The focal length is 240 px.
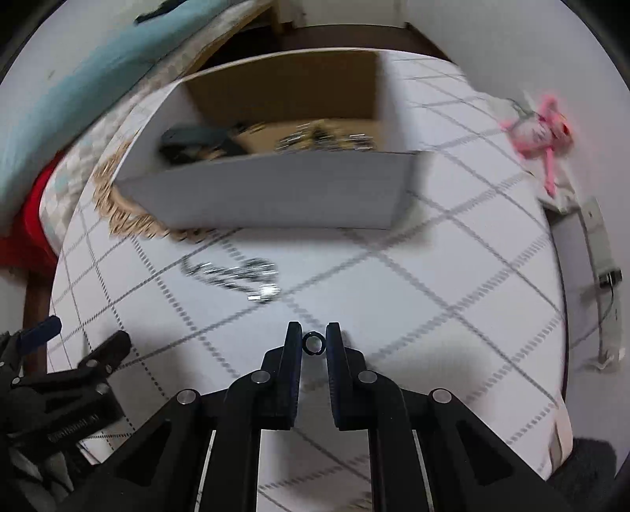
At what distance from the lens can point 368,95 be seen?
0.532ft

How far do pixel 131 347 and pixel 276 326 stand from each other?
12.8 cm

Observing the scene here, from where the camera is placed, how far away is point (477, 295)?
0.430 feet

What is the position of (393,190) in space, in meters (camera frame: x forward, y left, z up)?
(0.112, -0.040, 0.038)

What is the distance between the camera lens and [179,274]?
0.161 meters

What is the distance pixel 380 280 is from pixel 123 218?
0.248 meters

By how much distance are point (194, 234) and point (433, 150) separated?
20.6 cm

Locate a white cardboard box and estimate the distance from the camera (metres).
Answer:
(276,189), 0.120 metres

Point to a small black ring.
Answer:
(314, 342)

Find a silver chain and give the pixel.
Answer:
(232,276)

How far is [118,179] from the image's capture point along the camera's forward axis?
11.1cm

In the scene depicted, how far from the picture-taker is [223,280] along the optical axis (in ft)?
0.509

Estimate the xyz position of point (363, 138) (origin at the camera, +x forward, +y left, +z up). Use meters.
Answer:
(0.176, -0.041, 0.105)

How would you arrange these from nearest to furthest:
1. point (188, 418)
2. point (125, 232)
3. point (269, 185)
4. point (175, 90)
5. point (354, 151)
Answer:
point (188, 418)
point (354, 151)
point (269, 185)
point (175, 90)
point (125, 232)

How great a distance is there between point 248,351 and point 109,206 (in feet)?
0.792

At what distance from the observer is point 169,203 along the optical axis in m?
0.133

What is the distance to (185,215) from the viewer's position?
0.150m

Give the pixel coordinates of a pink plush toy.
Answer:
[540,126]

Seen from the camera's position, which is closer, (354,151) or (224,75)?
(354,151)

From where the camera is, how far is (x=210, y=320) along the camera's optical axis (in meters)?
0.148
